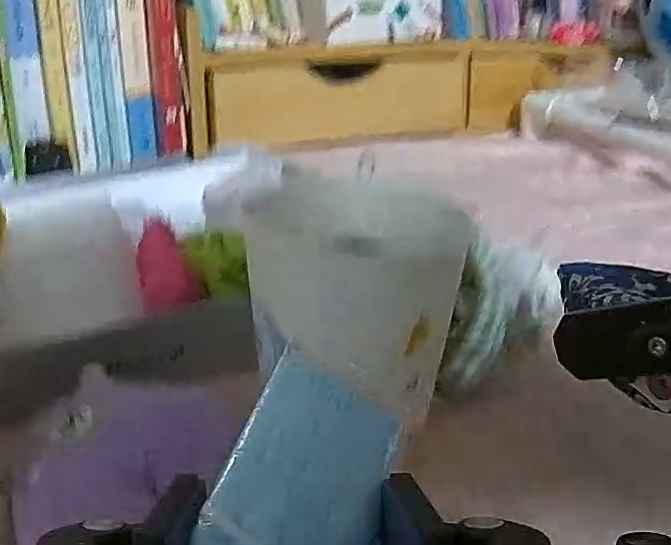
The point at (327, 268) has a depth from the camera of 8 inches.
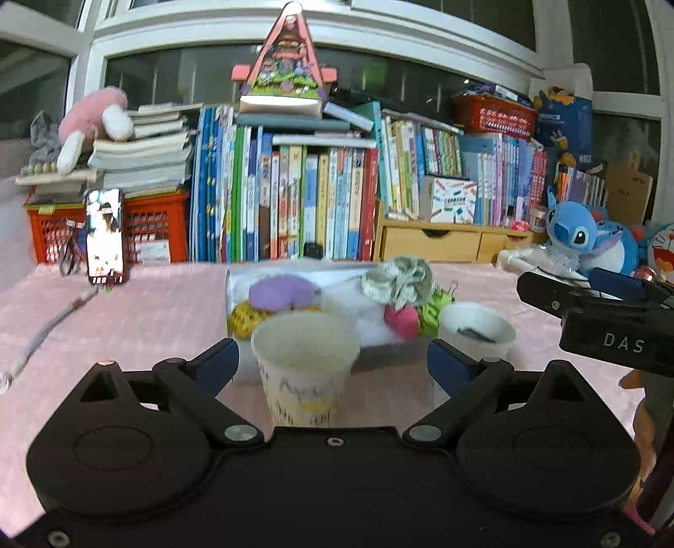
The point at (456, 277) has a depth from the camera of 23 inches.
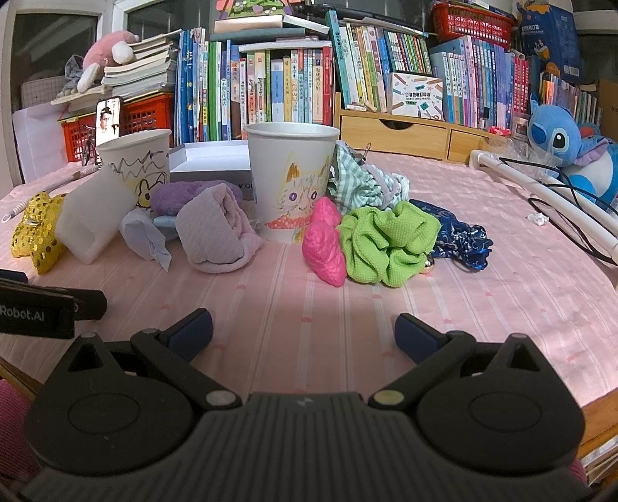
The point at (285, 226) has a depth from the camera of 9 inches.
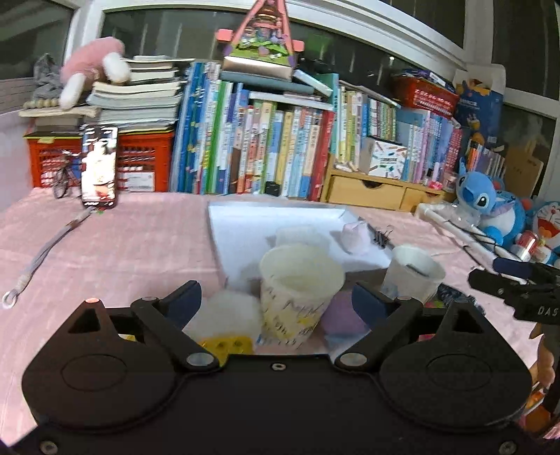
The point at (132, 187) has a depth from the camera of 20 inches.
